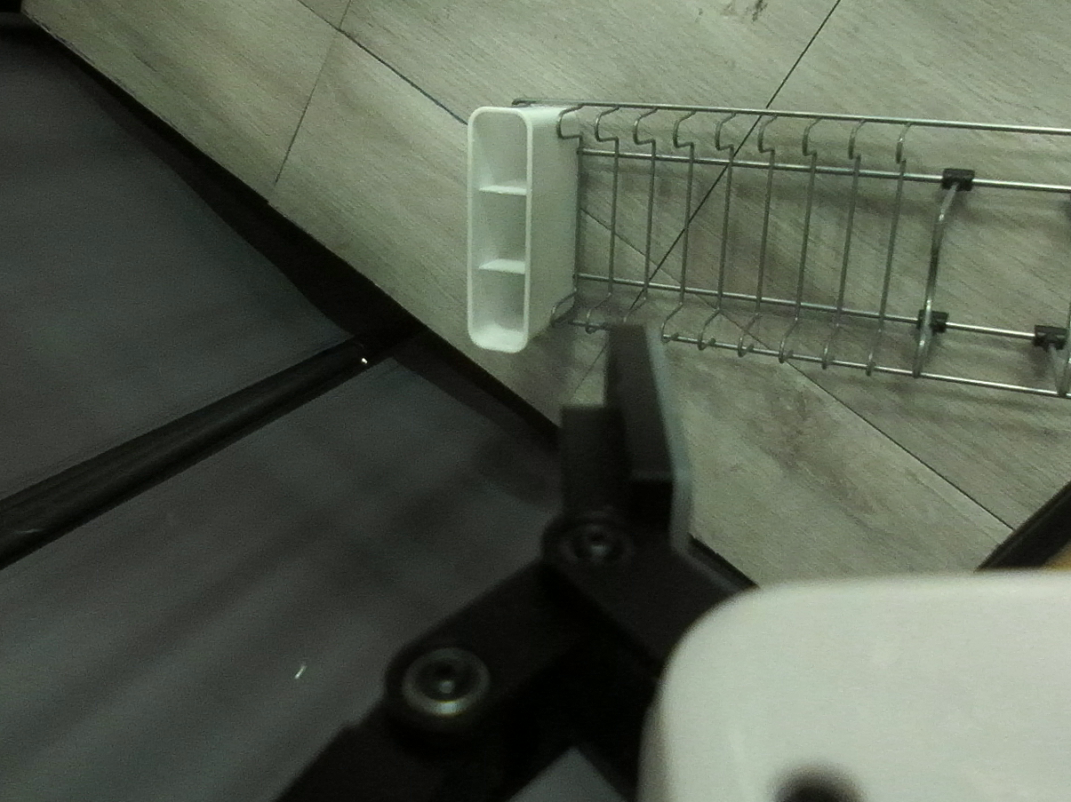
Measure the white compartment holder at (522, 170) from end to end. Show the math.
Physical span ~ 16.0 cm
Endpoints: (522, 348), (524, 107)
Span in pixels = sqrt((524 - 522)**2 + (348 - 107)**2) = 241 px
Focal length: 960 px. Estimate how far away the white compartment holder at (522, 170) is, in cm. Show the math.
Distance = focal length * physical span / span in pixels = 960 * 16.0 / 241 = 63.7 cm
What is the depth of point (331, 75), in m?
0.748
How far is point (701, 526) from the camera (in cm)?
73.1
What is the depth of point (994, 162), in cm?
57.4
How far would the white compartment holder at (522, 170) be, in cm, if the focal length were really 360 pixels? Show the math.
Distance = focal length * physical span / span in pixels = 360 * 16.0 / 241 = 23.9 cm
